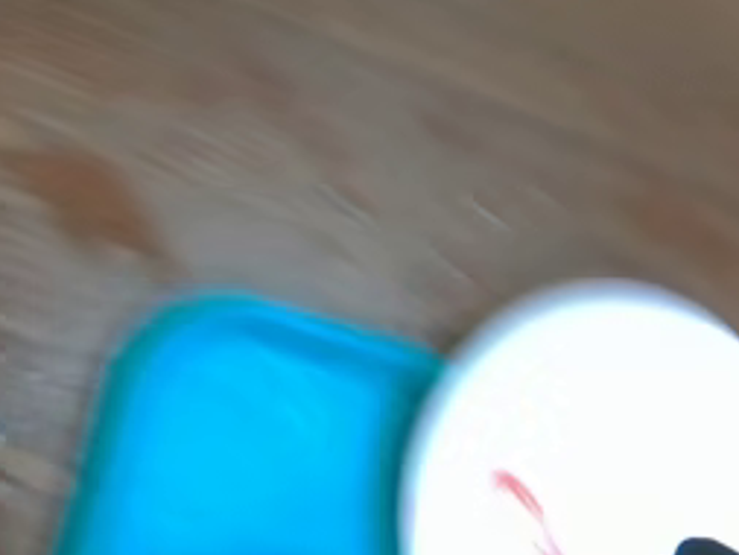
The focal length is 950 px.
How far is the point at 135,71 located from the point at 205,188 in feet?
0.19

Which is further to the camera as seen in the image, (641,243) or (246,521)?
(641,243)

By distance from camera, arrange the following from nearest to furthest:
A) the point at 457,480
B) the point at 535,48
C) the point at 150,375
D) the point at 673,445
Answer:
the point at 150,375
the point at 457,480
the point at 673,445
the point at 535,48

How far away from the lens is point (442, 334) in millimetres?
421

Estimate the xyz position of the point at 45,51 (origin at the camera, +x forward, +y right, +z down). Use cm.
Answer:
(37.3, -13.3, -9.3)

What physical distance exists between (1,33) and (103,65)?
44 millimetres

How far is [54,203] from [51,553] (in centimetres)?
13.5

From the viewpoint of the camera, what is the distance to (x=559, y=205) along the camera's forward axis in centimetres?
45.7

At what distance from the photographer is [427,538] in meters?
0.38

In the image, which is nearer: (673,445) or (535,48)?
(673,445)

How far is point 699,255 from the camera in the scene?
0.48 meters

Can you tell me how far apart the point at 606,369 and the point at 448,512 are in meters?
0.09

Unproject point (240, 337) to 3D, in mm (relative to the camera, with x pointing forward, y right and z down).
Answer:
(378, -52, 24)

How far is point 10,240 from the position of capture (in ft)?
1.16

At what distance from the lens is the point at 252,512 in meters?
0.37

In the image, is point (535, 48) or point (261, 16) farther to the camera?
point (535, 48)

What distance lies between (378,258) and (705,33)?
0.724 ft

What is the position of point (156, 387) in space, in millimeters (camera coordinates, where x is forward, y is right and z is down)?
(363, -84, 43)

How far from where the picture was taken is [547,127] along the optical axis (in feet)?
1.52

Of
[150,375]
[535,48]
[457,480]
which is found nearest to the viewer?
[150,375]

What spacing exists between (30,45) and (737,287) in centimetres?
34.6

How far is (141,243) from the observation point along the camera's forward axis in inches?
14.78

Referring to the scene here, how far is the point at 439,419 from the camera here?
0.38 meters
